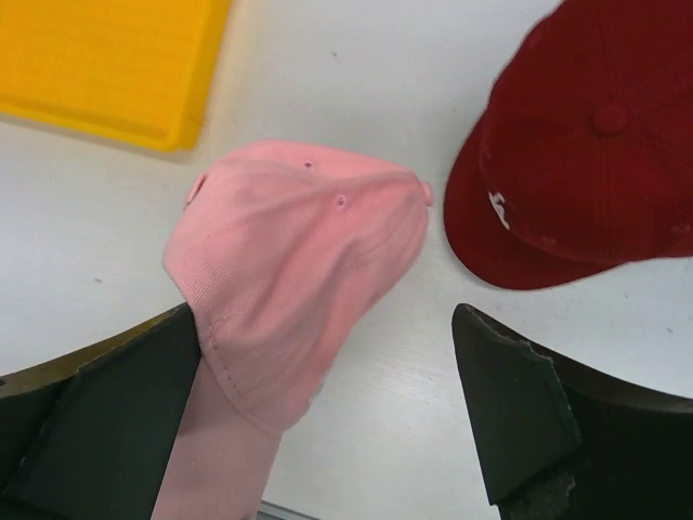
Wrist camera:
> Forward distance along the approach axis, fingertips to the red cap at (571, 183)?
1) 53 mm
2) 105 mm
2
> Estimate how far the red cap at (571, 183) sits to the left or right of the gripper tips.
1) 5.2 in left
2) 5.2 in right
2
